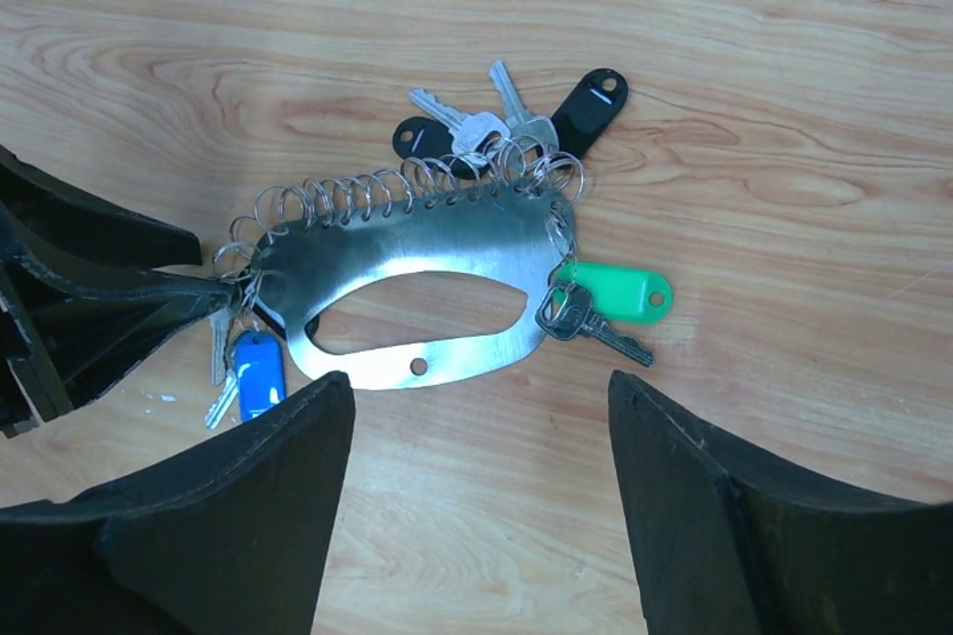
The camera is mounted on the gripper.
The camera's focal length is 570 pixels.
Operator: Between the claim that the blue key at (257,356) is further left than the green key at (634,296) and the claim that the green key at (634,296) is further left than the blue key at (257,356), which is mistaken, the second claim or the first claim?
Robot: the second claim
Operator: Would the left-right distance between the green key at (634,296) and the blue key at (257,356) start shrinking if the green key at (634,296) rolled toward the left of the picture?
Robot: yes
